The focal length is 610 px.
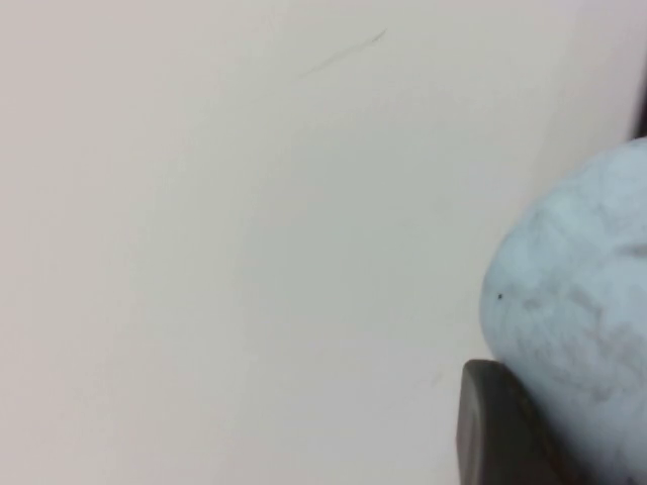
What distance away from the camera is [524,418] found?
0.09m

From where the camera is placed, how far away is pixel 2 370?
10.01 inches

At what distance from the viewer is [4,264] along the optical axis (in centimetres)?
26.0
